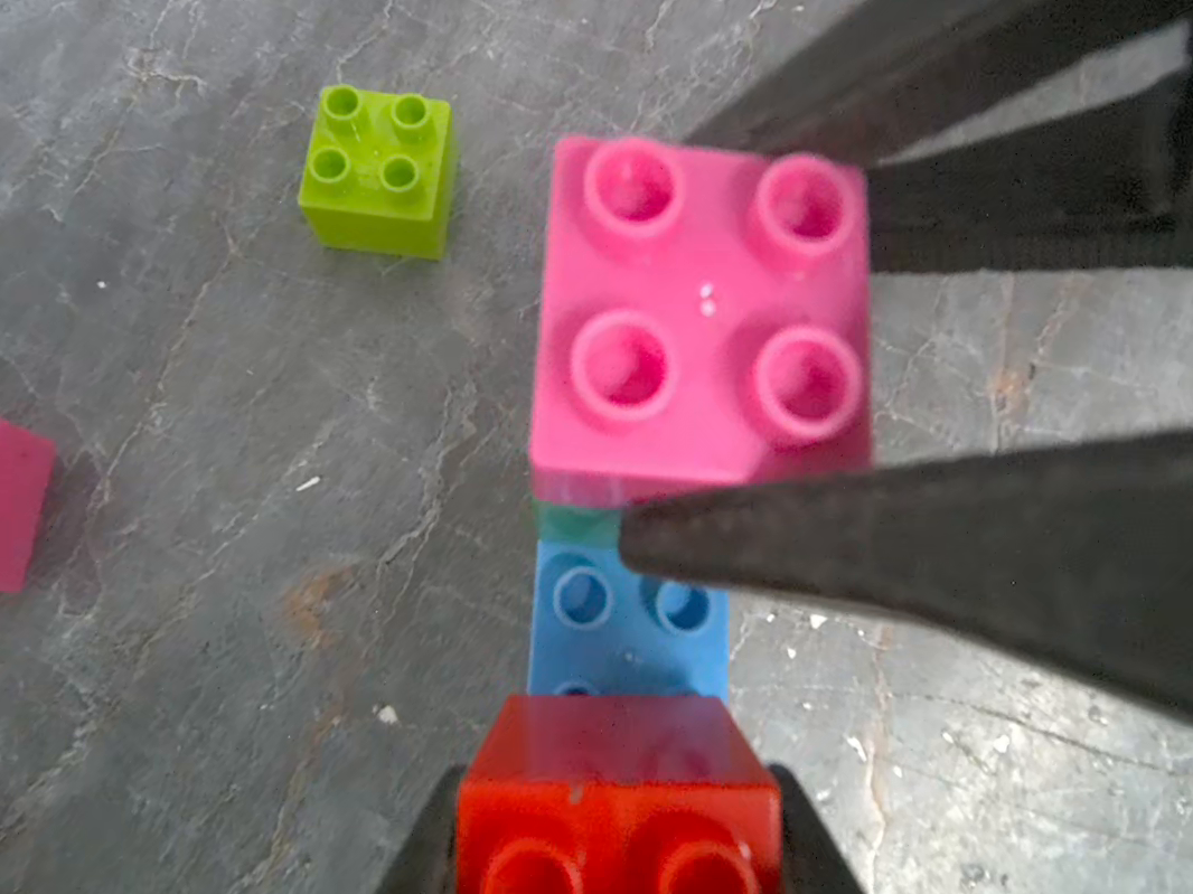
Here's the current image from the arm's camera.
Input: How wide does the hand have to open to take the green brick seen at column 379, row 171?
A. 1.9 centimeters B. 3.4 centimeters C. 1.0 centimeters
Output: B.
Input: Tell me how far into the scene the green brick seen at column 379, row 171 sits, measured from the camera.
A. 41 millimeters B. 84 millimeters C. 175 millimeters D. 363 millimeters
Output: C.
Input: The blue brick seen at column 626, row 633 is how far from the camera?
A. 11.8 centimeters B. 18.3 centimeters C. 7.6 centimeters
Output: A.
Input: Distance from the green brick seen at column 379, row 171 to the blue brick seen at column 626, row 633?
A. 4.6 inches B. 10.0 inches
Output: A.
